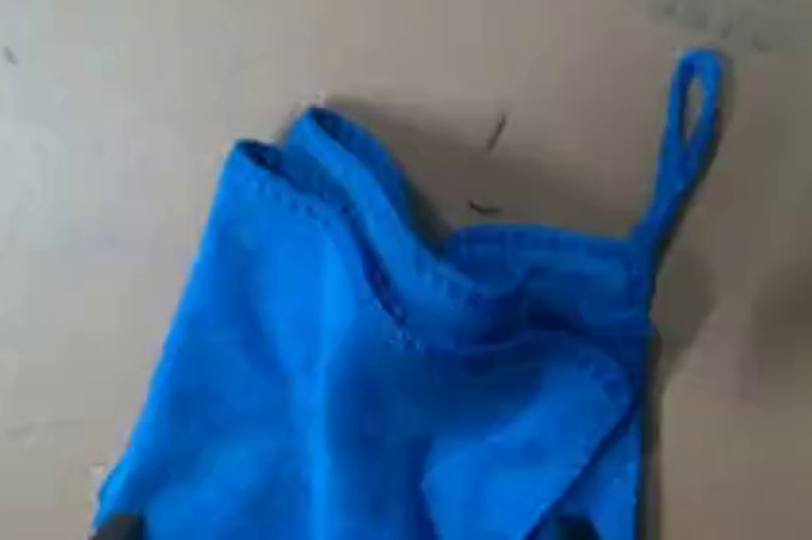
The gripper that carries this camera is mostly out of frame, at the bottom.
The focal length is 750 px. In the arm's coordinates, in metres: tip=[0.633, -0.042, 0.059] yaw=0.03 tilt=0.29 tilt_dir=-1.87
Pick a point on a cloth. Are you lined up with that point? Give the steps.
Cloth: at (378, 405)
Where the gripper would land: (376, 424)
Offset right in the picture: about 0.001 m
Offset up in the picture: about 0.006 m
Picture right, in the arm's axes = (cos(yaw), sin(yaw)) = (cos(0.03), sin(0.03)) = (1.000, 0.030)
Picture up, in the arm's axes = (-sin(yaw), cos(yaw)) = (-0.030, 1.000)
Move = offset right * picture right + offset up * picture up = 0.001 * (1.000, 0.030) + 0.006 * (-0.030, 1.000) = (0.001, 0.006) m
Target = tip + move = (0.633, -0.042) + (0.001, 0.006) = (0.634, -0.036) m
Length of the move = sqrt(0.001^2 + 0.006^2) = 0.006 m
Lined up (within 0.02 m)? 0.006 < 0.02, so yes
